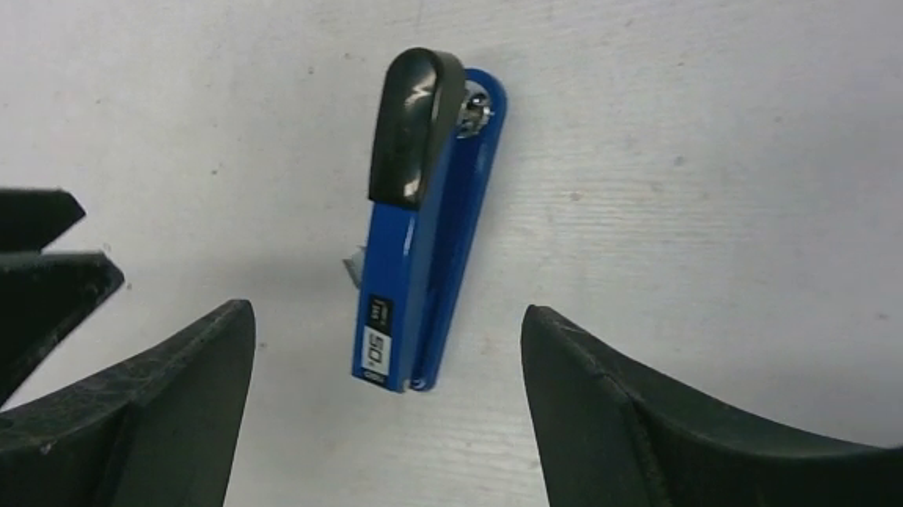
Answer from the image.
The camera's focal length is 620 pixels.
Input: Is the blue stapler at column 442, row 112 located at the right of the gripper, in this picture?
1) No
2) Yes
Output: 2
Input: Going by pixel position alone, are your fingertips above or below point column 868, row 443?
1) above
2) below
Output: 1
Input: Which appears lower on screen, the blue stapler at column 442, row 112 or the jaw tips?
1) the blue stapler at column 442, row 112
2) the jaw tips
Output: 2
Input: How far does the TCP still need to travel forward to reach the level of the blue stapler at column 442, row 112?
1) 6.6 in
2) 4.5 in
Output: 2
